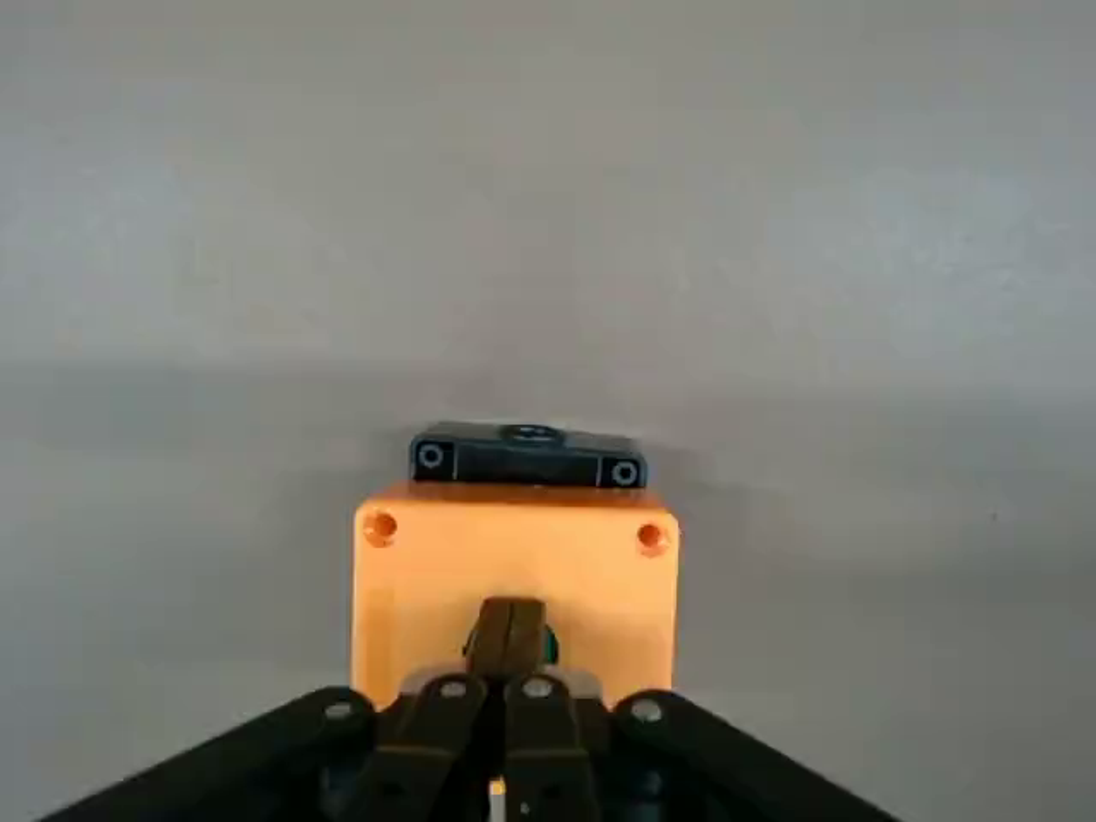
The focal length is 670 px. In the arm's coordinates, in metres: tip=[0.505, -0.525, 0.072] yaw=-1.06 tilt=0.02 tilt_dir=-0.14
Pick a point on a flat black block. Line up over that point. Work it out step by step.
Flat black block: at (526, 458)
Spot straight below the gripper: (528, 544)
Gap right in the image ≈ 0.001 m
Gap up in the image ≈ 0.035 m
Image right, in the arm's axes = (cos(yaw), sin(yaw)) = (cos(-1.06), sin(-1.06)) = (0.489, -0.872)
Image up, in the arm's axes = (-sin(yaw), cos(yaw)) = (0.872, 0.489)
Move = gap right × image right + gap up × image up = 0.001 × (0.489, -0.872) + 0.035 × (0.872, 0.489) = (0.031, 0.016) m
Target = tip + move = (0.505, -0.525) + (0.031, 0.016) = (0.536, -0.509) m
Length of the move = √(0.031² + 0.016²) = 0.035 m
Lined up before moving (within 0.02 m)? 0.035 ≥ 0.02, so no
